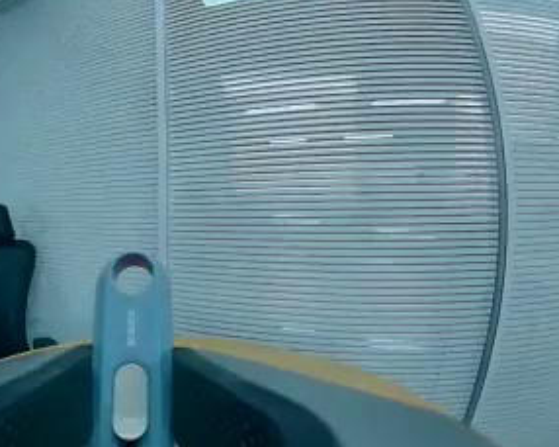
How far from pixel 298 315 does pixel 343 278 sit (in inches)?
6.92

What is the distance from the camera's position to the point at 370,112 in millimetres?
926

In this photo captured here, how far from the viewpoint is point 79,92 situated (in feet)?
3.060

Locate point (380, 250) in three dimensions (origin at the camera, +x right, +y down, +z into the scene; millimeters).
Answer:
(300, 80, 944)

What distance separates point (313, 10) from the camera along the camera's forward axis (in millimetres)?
911

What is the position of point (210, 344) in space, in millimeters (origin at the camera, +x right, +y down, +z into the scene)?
(-176, 346, 805)

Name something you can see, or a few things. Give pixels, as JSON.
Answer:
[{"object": "utility knife", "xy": [126, 401]}]

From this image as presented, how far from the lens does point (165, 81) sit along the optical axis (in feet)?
3.027

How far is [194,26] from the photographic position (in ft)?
3.006

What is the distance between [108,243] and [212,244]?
0.402 meters

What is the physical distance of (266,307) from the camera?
95.4cm

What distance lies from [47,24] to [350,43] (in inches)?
51.94

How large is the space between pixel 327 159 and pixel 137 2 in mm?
950

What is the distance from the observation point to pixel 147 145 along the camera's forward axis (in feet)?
3.090

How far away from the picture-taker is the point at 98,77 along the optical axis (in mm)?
930
